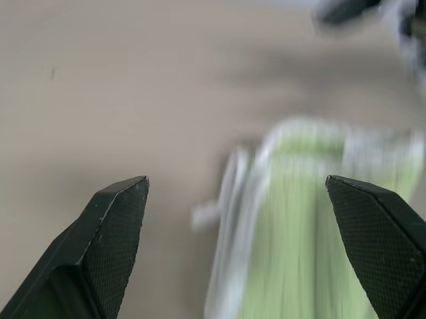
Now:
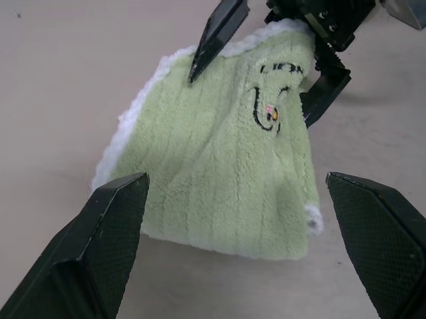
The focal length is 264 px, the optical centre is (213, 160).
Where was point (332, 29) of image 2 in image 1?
moved
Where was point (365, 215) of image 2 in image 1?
on the gripper
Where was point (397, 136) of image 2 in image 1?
hidden
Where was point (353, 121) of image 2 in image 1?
hidden
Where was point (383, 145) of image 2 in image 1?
hidden
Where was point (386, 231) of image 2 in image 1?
on the gripper
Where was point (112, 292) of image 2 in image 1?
on the gripper
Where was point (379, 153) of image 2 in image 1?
hidden
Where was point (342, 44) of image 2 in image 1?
moved
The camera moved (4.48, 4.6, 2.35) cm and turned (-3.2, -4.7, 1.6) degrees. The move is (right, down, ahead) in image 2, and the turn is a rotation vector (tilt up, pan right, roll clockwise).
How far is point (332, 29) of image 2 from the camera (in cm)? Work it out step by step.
Match in image 1: it moved, so can't triangulate
Depth by eye ≈ 14.8 cm
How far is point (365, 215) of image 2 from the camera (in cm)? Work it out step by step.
Match in image 1: it moves with the camera, so can't triangulate
Depth by eye ≈ 7.7 cm
